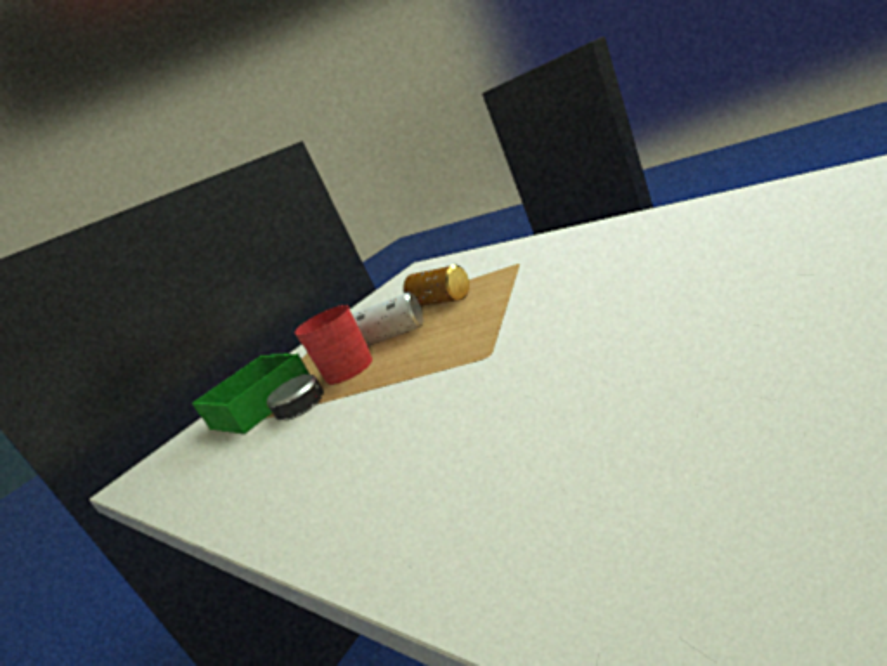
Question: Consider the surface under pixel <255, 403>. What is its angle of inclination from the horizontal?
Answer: 90°

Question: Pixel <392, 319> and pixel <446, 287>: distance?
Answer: 0.118 m

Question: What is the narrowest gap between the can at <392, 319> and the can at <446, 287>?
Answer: 0.035 m

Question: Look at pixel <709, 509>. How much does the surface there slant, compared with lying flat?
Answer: 0°

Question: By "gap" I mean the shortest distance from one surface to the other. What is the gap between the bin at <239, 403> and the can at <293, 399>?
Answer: 0.014 m

